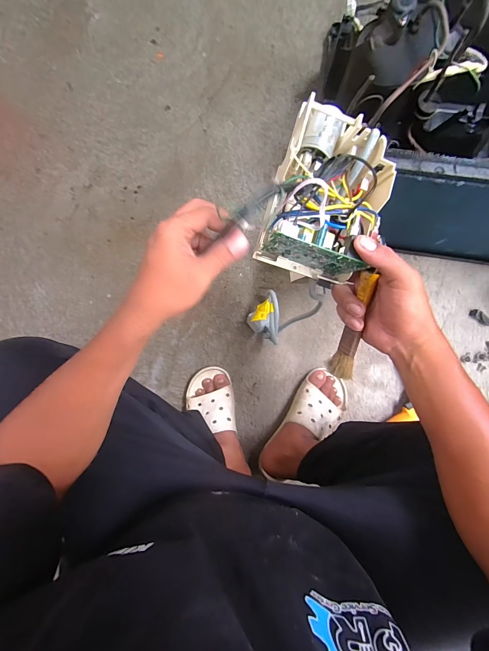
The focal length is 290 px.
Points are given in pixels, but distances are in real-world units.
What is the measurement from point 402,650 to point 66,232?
87.8cm

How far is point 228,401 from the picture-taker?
2.119ft

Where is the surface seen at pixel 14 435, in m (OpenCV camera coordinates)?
(-0.232, 0.111, 0.297)

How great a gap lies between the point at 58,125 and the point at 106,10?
0.340m

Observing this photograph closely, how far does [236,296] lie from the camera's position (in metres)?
0.707

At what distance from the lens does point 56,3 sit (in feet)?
2.594

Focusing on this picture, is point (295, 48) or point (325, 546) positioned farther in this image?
point (295, 48)

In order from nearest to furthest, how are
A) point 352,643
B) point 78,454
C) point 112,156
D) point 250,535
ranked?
1. point 352,643
2. point 250,535
3. point 78,454
4. point 112,156

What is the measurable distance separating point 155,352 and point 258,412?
0.280 m

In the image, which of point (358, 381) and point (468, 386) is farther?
point (358, 381)

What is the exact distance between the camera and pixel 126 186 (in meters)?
0.723

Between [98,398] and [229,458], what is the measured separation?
33.3 cm

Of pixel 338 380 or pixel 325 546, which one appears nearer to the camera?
pixel 325 546

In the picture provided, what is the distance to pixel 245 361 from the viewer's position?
693 mm

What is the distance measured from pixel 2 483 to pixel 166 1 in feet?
3.621

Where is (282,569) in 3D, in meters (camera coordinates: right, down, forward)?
(0.032, 0.206, 0.249)

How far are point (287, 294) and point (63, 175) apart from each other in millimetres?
626

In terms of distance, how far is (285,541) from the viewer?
0.285 metres

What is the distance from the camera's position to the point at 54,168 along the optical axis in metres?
0.734

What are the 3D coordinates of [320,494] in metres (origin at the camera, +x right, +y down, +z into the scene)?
(0.095, 0.212, 0.368)

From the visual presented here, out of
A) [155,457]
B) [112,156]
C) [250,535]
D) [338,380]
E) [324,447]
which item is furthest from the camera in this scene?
[112,156]

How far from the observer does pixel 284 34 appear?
0.748 metres

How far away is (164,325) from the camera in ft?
2.322
